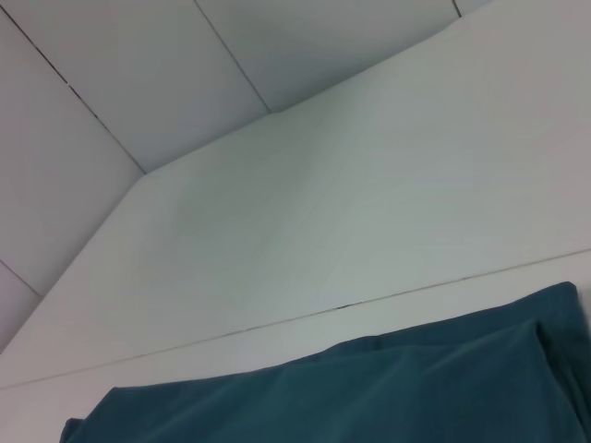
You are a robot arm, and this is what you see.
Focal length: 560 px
The spot at pixel (185, 75) has a depth from the camera of 107.5 cm.
The spot at pixel (296, 309) appears at a camera distance of 54.6 cm.
The spot at pixel (257, 231) lies at roughly 73.2 cm from the camera.
From the camera's viewpoint, the farther of the spot at pixel (495, 39) and the spot at pixel (90, 114) is the spot at pixel (90, 114).
The Euclidean distance from the spot at pixel (296, 309) to the spot at pixel (185, 75) measures 68.1 cm.
